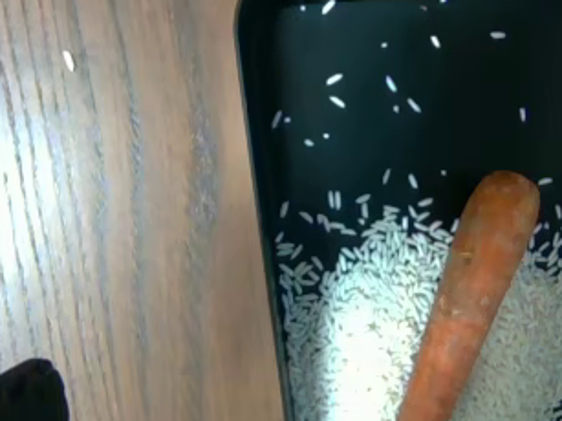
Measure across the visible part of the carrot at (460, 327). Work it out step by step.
Real size ≈ 2.1 cm
Edge pixels: (431, 317), (485, 337)
Size in pixels = √((485 − 431)² + (337 − 317)²) = 58 px
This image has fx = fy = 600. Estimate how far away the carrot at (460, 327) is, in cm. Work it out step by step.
Depth = focal length × real size / size in pixels = 600 × 2.1 / 58 = 21.7 cm
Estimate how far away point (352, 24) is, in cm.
22.8
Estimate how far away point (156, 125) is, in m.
0.217
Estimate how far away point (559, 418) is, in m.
0.270
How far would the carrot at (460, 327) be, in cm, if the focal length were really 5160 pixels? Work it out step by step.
Depth = focal length × real size / size in pixels = 5160 × 2.1 / 58 = 186.8 cm
